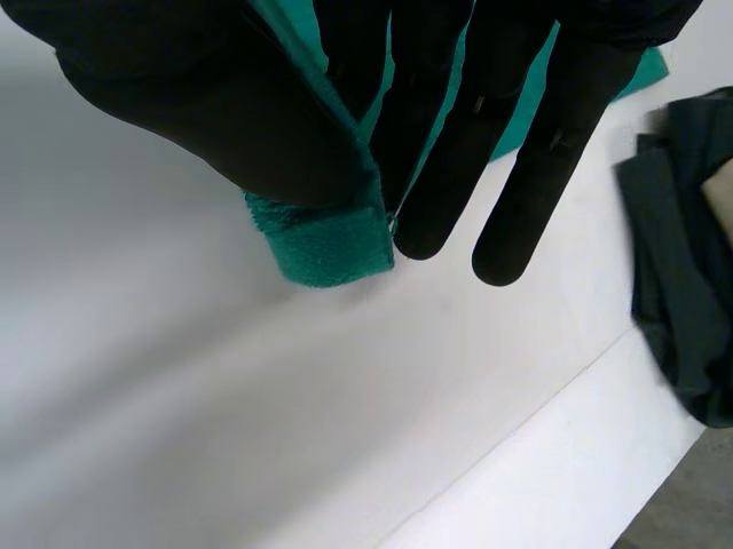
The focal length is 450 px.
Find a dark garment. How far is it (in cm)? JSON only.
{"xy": [683, 279], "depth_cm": 29.4}
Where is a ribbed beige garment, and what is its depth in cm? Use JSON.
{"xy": [718, 188], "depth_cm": 27.3}
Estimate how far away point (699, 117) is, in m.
0.289
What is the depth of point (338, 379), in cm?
20.5
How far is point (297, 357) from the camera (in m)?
0.196
